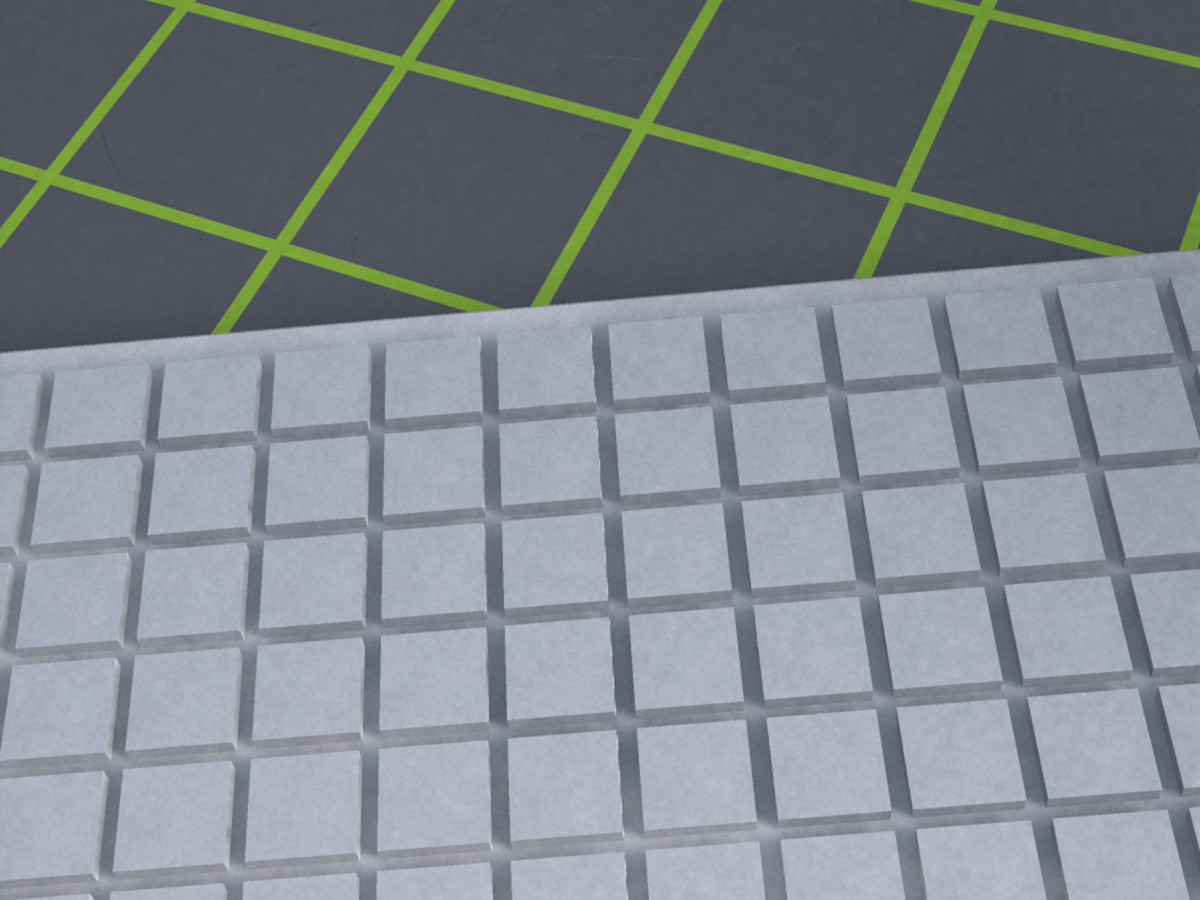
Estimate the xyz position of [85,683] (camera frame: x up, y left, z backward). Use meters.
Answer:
(-0.036, 0.078, -0.283)

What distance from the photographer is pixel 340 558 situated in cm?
29.3

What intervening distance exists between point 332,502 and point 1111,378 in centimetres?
12.8

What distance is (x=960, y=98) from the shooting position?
36.4 centimetres

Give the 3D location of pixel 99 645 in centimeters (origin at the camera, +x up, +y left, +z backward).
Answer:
(-3.0, 7.8, -28.8)

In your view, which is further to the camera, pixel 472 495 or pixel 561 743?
pixel 472 495

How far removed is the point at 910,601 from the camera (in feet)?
0.922

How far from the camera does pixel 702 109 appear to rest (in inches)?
14.45

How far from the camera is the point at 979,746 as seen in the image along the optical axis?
26.7 centimetres

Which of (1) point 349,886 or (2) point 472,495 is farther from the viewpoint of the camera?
(2) point 472,495

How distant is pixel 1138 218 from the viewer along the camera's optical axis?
1.126ft

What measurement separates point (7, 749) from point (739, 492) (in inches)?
4.68

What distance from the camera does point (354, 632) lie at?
288 millimetres

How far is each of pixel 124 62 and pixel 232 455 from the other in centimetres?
12.1

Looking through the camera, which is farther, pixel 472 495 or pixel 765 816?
pixel 472 495

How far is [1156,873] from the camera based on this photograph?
25.4 centimetres

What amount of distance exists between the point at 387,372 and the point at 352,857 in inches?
3.38

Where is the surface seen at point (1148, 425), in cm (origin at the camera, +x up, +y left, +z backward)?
(0.4, -8.7, -29.6)

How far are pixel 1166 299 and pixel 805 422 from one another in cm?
6.7

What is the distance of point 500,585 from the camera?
11.47 inches

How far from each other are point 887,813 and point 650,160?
14.8 cm
